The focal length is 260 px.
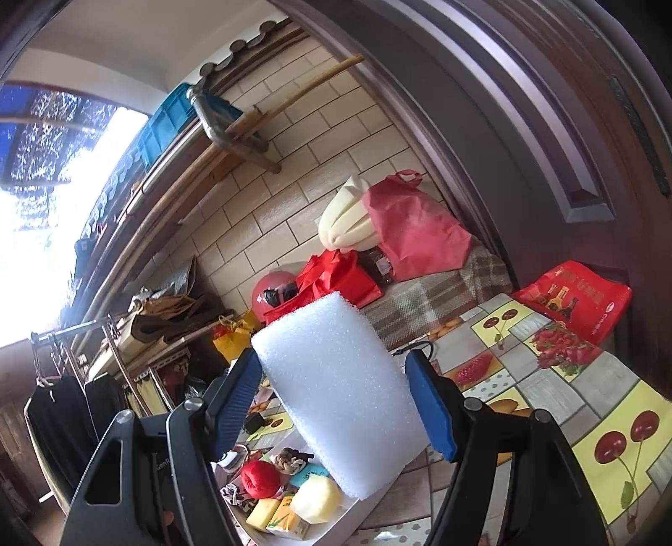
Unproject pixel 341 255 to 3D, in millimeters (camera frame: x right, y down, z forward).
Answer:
(27, -90, 810)

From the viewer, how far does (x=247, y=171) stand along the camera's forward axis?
1152mm

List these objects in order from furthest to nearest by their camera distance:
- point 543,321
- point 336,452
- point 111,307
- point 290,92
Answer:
point 111,307 > point 290,92 > point 543,321 > point 336,452

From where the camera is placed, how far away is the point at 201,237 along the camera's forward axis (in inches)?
49.83

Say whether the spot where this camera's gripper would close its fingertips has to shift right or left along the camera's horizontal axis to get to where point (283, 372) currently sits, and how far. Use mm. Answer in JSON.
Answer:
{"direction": "left", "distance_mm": 21}

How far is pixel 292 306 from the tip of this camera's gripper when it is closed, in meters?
0.741

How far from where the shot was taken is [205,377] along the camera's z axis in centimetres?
108.0

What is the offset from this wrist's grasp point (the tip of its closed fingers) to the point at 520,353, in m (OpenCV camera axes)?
(0.302, 0.076, 0.199)

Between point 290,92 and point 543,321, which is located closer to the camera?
point 543,321

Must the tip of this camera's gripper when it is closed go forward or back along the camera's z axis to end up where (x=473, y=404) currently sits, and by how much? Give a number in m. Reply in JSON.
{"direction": "back", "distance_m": 0.065}

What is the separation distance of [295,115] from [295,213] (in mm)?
508

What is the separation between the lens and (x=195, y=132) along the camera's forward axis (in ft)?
2.246

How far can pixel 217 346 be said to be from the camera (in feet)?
3.213

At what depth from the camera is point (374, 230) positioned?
0.840 metres

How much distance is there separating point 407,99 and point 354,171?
429 millimetres

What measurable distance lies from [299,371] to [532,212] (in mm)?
805

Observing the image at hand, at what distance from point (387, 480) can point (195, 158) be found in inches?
40.56

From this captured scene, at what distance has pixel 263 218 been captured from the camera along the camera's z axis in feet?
3.844

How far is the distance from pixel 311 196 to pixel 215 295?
0.718m

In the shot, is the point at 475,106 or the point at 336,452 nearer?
the point at 336,452

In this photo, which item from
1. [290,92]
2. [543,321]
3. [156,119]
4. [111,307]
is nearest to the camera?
[543,321]

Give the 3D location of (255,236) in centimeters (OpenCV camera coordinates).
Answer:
(-37.1, -23.1, 119.4)

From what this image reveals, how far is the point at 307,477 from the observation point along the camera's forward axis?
0.979ft

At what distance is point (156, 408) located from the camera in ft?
3.128

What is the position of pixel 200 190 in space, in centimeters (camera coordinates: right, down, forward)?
(-61.1, -43.5, 102.7)

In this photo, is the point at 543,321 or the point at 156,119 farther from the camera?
the point at 156,119

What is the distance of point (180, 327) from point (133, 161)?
3.985ft
